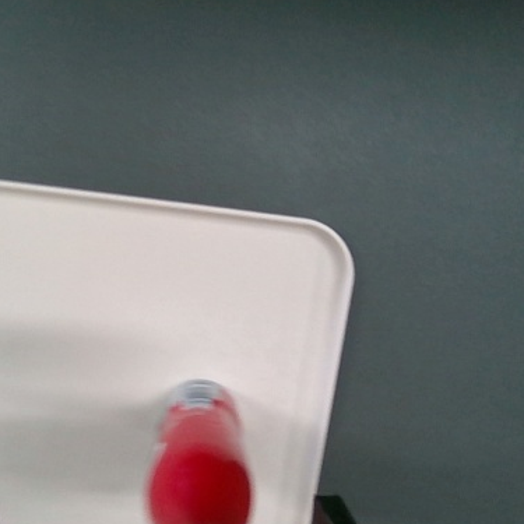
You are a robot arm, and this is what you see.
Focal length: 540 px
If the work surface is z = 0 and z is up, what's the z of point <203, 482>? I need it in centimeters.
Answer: 13.3
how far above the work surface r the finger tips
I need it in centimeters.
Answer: 19.1
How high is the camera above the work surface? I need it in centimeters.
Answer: 33.5
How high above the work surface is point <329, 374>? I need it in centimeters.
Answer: 0.0
